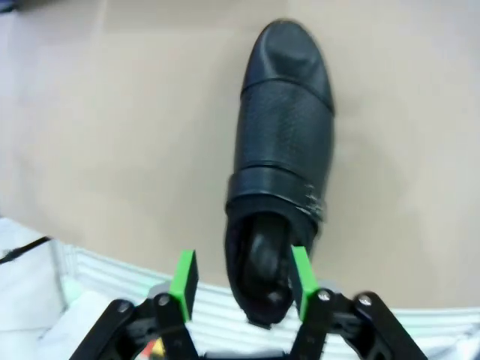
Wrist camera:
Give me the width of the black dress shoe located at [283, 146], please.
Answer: 7.8 centimetres
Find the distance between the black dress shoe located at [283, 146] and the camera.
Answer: 20.3 centimetres
